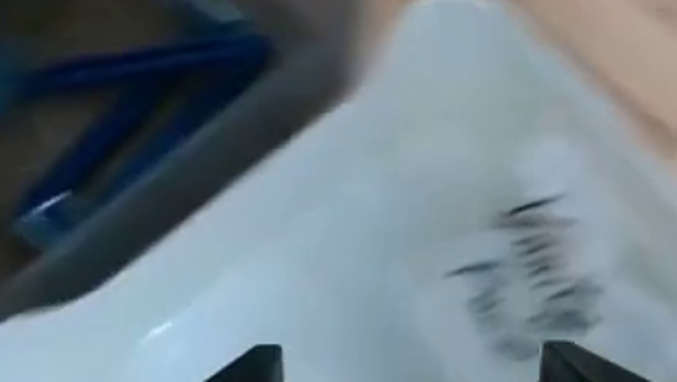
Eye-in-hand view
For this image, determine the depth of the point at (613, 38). 11.7 in
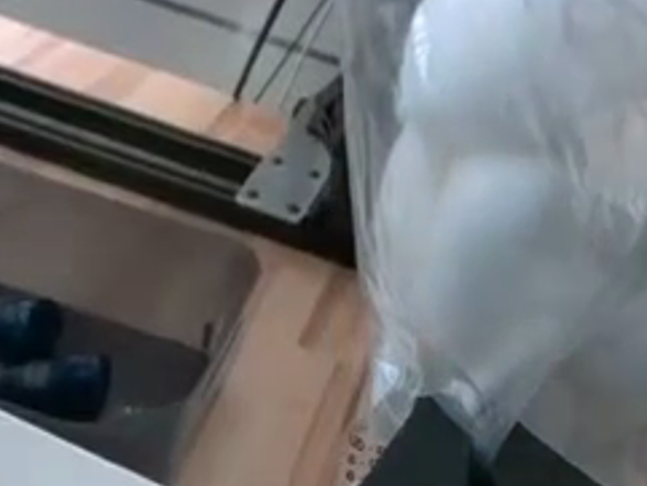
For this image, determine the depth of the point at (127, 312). 20.9 in
